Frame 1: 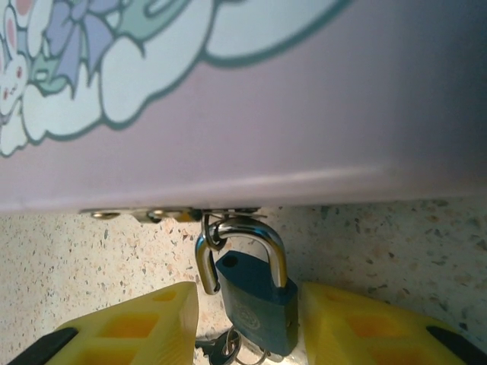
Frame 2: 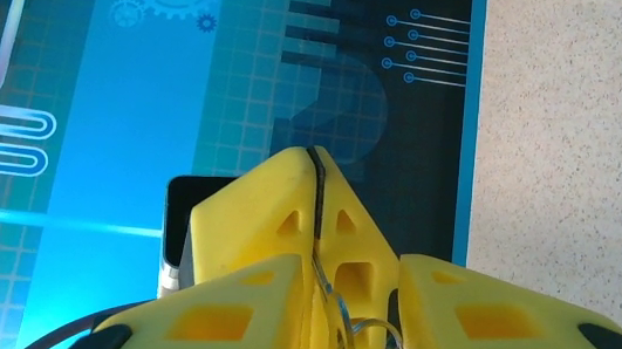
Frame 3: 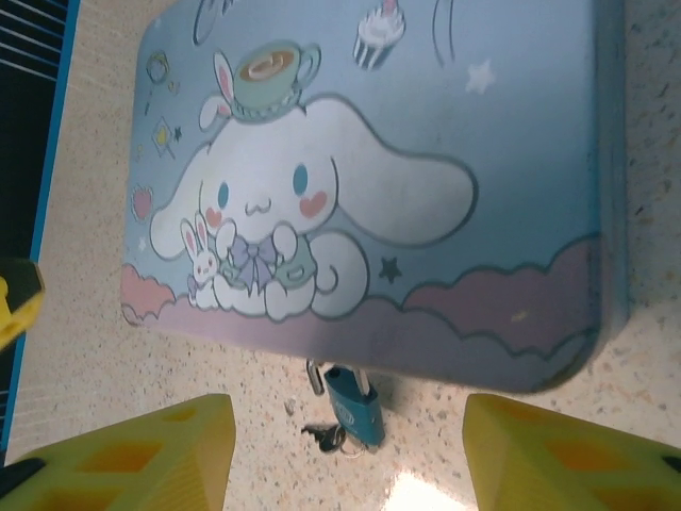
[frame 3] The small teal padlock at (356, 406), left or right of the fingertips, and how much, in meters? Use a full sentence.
With respect to the gripper tips, the lateral displacement of the small teal padlock at (356, 406) is 0.004 m to the right.
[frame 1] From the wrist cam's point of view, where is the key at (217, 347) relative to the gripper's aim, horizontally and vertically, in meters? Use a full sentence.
Lining the jaws up with the key at (217, 347) requires a translation of 0.011 m to the left and 0.028 m down.
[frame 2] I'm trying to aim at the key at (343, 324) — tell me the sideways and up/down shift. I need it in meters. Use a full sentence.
To center the key at (343, 324) on the tool axis, the gripper moves 0.001 m to the left and 0.015 m down.
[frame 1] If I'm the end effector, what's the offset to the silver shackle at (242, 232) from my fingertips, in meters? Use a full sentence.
In gripper coordinates, the offset from the fingertips to the silver shackle at (242, 232) is 0.002 m to the left, 0.028 m up and 0.005 m back.
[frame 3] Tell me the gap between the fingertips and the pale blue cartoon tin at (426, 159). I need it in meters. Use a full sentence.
From the fingertips, the distance to the pale blue cartoon tin at (426, 159) comes to 0.058 m.
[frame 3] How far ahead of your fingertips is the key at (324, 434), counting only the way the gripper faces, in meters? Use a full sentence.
Measured along the approach axis, the fingertips are short of the key at (324, 434) by 0.064 m.
